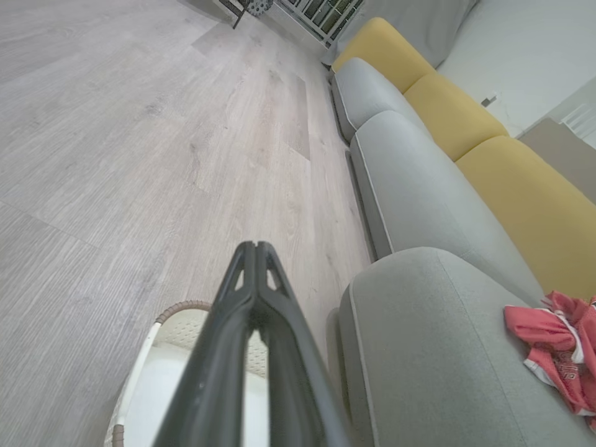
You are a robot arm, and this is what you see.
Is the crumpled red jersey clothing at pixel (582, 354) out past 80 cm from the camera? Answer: No.
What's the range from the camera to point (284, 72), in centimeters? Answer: 206.1 cm.
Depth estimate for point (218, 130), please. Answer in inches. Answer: 41.1 in.
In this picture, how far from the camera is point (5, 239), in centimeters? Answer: 42.5 cm.
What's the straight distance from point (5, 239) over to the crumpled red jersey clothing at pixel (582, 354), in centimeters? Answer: 93.1 cm.
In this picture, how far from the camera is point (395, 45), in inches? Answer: 101.6 in.
